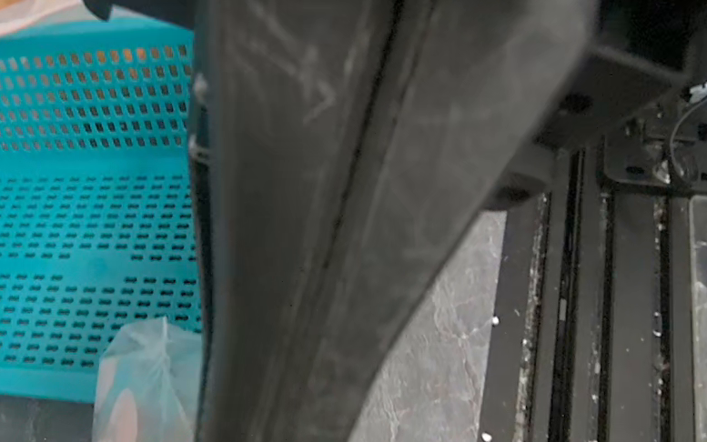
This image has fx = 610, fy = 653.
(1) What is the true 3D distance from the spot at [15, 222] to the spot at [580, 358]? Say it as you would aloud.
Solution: Forty-one centimetres.
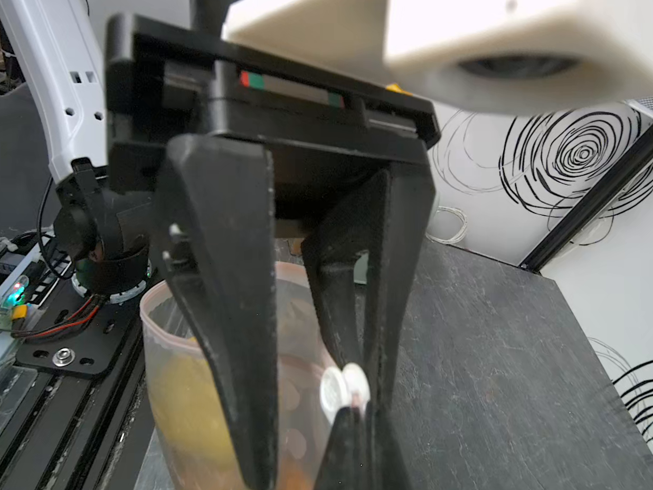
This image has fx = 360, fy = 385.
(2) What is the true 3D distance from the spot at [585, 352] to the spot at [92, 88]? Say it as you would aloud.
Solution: Eighty centimetres.
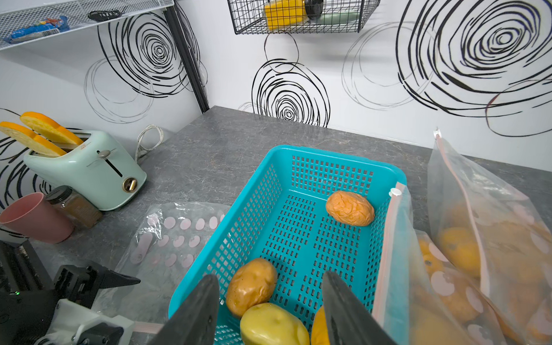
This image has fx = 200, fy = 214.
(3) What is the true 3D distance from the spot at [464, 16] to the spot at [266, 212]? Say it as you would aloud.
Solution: Fifty-two centimetres.
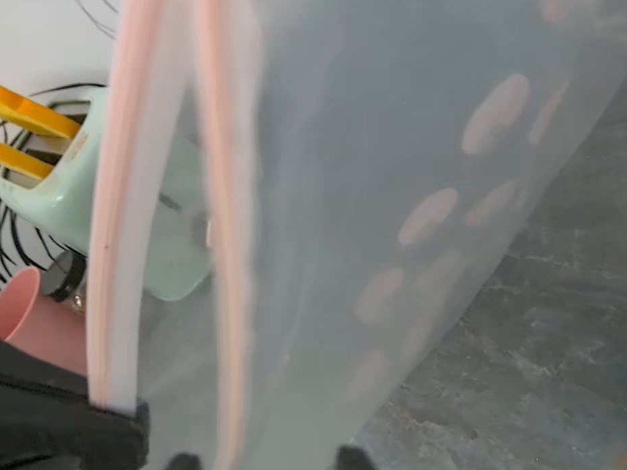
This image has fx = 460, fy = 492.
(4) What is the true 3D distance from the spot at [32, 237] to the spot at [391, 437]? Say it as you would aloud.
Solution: Forty-seven centimetres.
